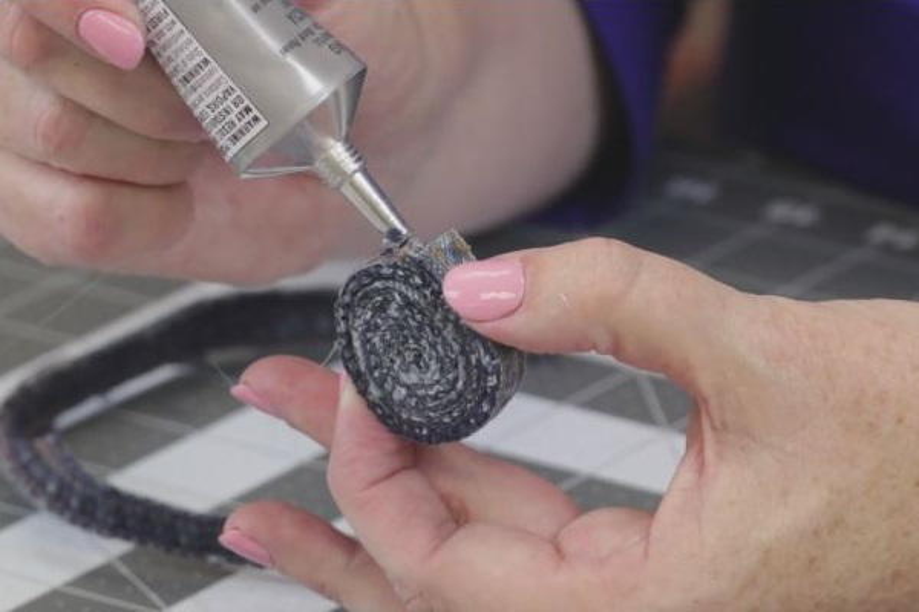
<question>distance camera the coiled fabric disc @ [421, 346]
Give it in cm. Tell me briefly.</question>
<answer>The coiled fabric disc @ [421, 346] lies at roughly 44.7 cm from the camera.</answer>
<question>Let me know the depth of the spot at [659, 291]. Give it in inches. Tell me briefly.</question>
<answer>In this image, the depth of the spot at [659, 291] is roughly 17.1 in.</answer>
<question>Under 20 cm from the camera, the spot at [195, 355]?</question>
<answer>no</answer>
